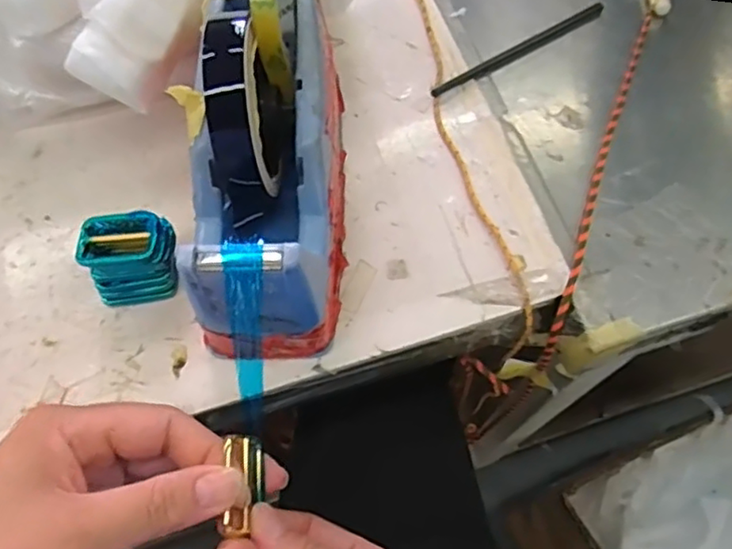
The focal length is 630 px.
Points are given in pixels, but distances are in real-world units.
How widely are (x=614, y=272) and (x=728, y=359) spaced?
2.389 ft

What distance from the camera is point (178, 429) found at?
0.285 metres

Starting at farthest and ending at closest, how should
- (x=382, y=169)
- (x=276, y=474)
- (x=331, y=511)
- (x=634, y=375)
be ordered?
(x=634, y=375) > (x=331, y=511) > (x=382, y=169) > (x=276, y=474)

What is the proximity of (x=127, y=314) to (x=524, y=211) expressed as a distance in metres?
0.247

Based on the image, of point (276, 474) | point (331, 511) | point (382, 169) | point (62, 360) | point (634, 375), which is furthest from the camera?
point (634, 375)

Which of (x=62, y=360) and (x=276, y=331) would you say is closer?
(x=276, y=331)

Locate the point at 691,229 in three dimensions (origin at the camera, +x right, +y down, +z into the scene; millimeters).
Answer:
(198, -27, 383)

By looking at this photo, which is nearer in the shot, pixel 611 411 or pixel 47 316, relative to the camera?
pixel 47 316

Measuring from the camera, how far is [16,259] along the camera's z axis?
38.9 centimetres

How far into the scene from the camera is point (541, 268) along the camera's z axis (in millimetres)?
372

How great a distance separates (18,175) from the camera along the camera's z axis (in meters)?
0.416

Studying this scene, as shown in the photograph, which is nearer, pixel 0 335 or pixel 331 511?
pixel 0 335

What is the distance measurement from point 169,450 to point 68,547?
0.059 metres

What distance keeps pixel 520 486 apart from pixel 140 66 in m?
0.904

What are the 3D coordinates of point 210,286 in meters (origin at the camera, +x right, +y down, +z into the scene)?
(-0.072, 0.006, 0.293)

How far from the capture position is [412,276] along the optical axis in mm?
377

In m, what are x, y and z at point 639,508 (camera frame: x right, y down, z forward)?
(0.315, 0.269, 0.726)

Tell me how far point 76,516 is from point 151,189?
22.5cm

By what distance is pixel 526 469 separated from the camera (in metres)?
1.049

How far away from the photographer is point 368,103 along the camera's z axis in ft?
1.414

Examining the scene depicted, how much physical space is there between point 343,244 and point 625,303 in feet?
0.553

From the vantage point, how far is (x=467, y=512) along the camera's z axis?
513 mm

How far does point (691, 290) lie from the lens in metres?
0.366
